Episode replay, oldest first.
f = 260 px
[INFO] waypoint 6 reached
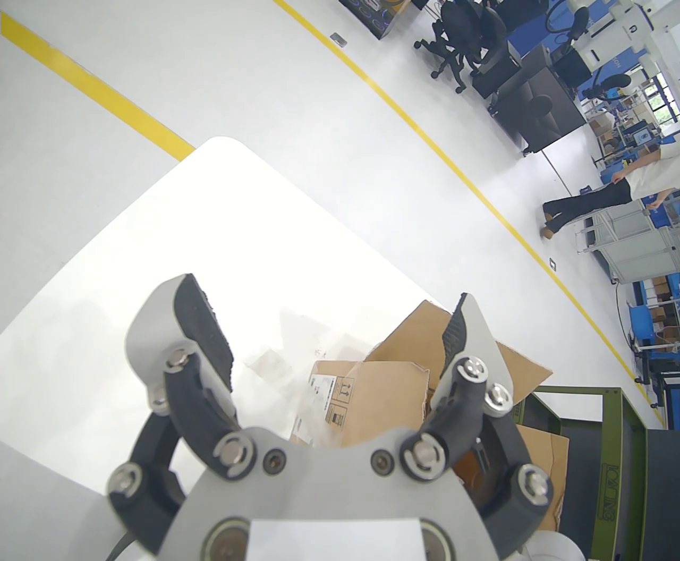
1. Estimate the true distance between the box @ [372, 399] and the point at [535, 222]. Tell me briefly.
~3.23 metres
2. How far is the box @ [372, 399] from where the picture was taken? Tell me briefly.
It's roughly 0.28 metres from the lens.
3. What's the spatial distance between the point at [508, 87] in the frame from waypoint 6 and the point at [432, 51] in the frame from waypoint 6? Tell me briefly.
Estimated: 1.03 metres.
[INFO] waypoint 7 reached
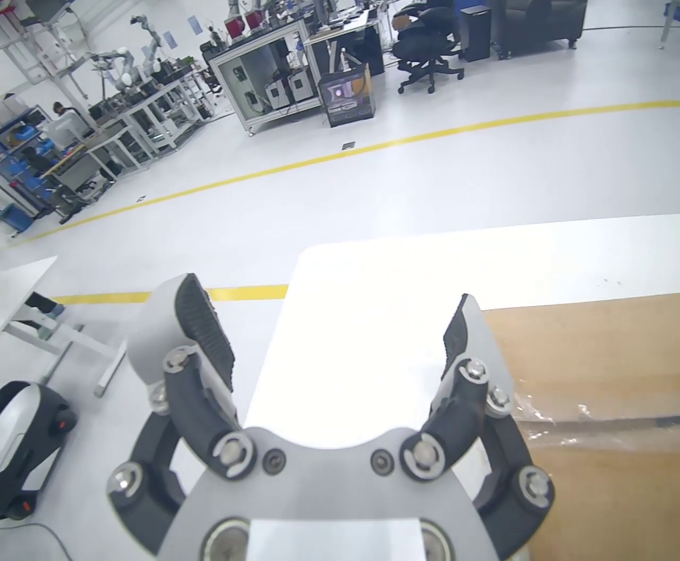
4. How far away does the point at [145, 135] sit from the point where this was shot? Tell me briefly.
Estimated at 3.77 metres.
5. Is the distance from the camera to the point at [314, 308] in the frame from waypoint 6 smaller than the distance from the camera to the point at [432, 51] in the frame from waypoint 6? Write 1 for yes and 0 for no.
1
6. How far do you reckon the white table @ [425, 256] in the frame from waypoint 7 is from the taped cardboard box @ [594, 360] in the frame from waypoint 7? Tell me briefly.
It's about 0.36 metres.
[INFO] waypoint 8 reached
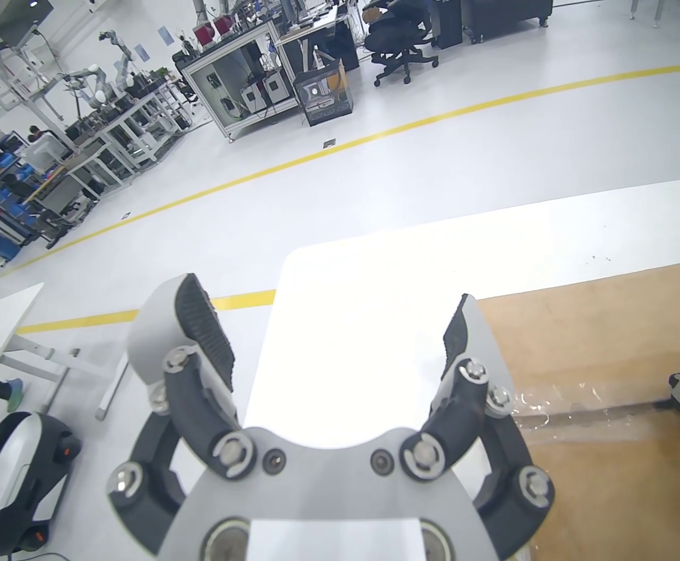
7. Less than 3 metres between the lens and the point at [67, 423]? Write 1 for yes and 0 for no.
1
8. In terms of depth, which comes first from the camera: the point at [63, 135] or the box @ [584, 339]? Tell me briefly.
Closer: the box @ [584, 339]
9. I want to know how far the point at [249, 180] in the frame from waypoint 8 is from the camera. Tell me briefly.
I'd say 2.38 metres.
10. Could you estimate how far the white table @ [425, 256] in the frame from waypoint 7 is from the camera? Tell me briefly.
I'd estimate 0.55 metres.
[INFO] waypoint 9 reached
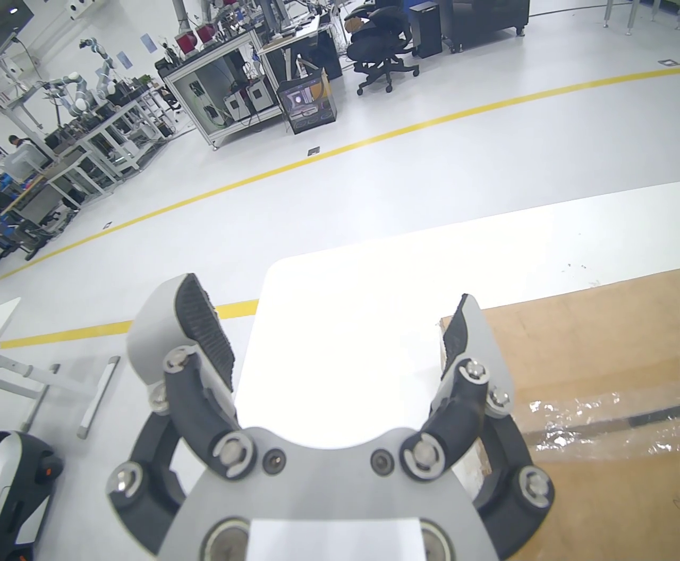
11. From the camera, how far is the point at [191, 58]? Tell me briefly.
Around 2.53 metres.
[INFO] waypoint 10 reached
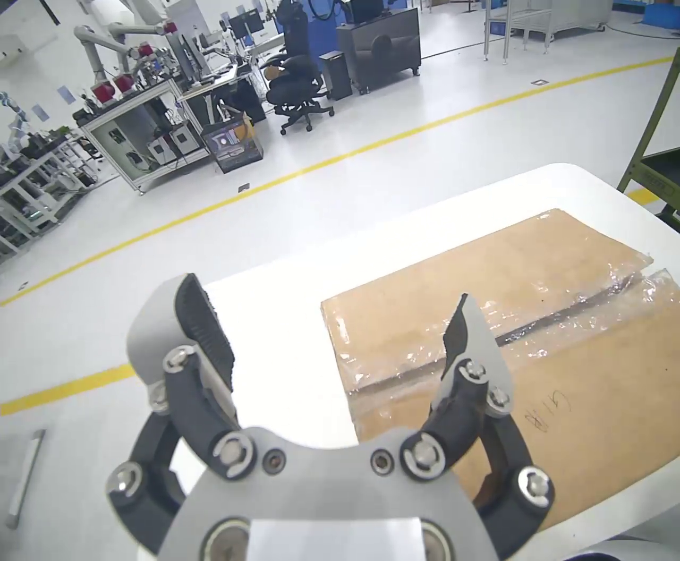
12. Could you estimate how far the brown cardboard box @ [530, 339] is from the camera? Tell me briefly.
Estimated at 0.21 metres.
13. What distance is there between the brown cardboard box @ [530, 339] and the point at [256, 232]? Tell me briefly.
Around 1.82 metres.
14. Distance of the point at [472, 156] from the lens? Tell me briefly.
Somewhere near 1.71 metres.
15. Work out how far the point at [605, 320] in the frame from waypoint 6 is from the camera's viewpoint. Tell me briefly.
Approximately 3.03 metres.
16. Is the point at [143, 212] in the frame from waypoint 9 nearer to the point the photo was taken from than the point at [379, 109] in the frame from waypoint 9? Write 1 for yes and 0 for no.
0
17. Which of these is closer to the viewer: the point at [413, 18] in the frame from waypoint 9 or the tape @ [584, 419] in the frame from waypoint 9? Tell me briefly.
The tape @ [584, 419] in the frame from waypoint 9 is nearer.
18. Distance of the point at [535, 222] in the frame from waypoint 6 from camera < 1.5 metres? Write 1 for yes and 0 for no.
0
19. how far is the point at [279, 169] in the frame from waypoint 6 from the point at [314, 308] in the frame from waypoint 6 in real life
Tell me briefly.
1.02 metres
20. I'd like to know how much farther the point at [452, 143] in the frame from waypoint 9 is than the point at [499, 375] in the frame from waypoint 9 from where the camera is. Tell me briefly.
About 1.62 metres.
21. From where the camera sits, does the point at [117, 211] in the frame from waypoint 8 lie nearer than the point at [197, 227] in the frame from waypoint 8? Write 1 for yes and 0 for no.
0
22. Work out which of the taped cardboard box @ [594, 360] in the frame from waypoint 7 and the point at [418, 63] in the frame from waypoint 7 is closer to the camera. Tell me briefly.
The nearer one is the taped cardboard box @ [594, 360] in the frame from waypoint 7.
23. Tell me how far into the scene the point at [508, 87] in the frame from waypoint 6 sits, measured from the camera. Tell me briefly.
About 2.61 metres.
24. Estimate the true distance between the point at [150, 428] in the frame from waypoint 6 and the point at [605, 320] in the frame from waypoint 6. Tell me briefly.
It's about 4.69 metres.
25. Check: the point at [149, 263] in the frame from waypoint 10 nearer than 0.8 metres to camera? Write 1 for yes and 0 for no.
0
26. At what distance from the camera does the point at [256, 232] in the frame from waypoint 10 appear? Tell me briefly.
1.84 metres or so.
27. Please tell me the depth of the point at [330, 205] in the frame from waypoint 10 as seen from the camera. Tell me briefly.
It's 1.80 metres away.
